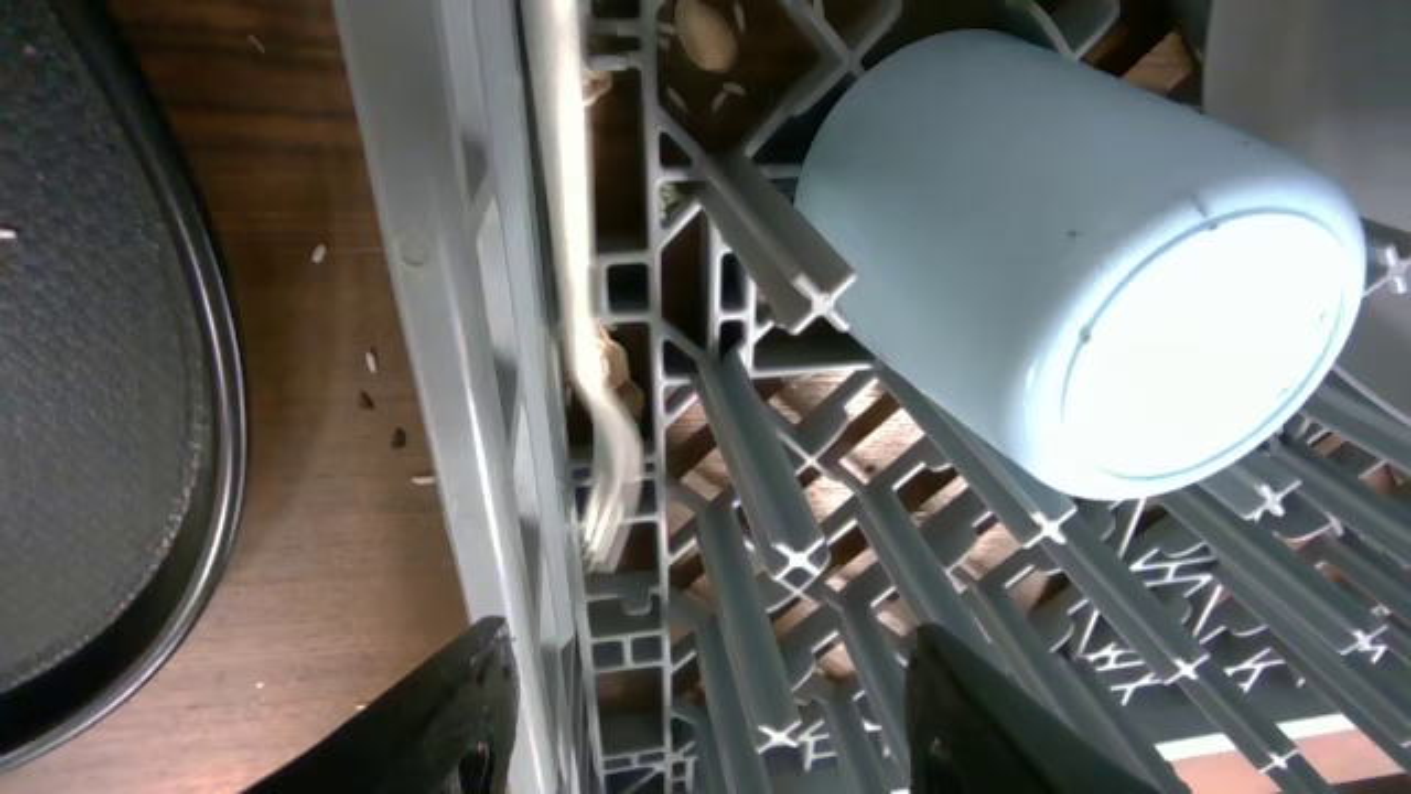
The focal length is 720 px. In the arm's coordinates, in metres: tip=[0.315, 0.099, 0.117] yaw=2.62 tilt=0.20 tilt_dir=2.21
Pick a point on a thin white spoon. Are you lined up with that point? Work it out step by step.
Thin white spoon: at (587, 331)
Spot straight below the gripper: (625, 328)
Gap right in the image ≈ -0.010 m
Gap up in the image ≈ -0.001 m
Image right, in the arm's axes = (cos(yaw), sin(yaw)) = (cos(2.62), sin(2.62)) = (-0.867, 0.498)
Image up, in the arm's axes = (-sin(yaw), cos(yaw)) = (-0.498, -0.867)
Move = gap right * image right + gap up * image up = -0.010 * (-0.867, 0.498) + (-0.001) * (-0.498, -0.867) = (0.009, -0.004) m
Goal = tip + move = (0.315, 0.099) + (0.009, -0.004) = (0.324, 0.095) m
Length of the move = sqrt(0.009^2 + (-0.004)^2) = 0.010 m
Lined up (within 0.02 m)? 0.010 < 0.02, so yes
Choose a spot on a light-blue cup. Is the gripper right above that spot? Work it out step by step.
Light-blue cup: at (1083, 263)
Spot straight below the gripper: (625, 328)
Gap right in the image ≈ 0.061 m
Gap up in the image ≈ 0.043 m
Image right, in the arm's axes = (cos(yaw), sin(yaw)) = (cos(2.62), sin(2.62)) = (-0.867, 0.498)
Image up, in the arm's axes = (-sin(yaw), cos(yaw)) = (-0.498, -0.867)
Move = gap right * image right + gap up * image up = 0.061 * (-0.867, 0.498) + 0.043 * (-0.498, -0.867) = (-0.074, -0.007) m
Goal = tip + move = (0.315, 0.099) + (-0.074, -0.007) = (0.241, 0.092) m
Length of the move = sqrt((-0.074)^2 + (-0.007)^2) = 0.074 m
Lined up (within 0.02 m)? 0.074 >= 0.02, so no
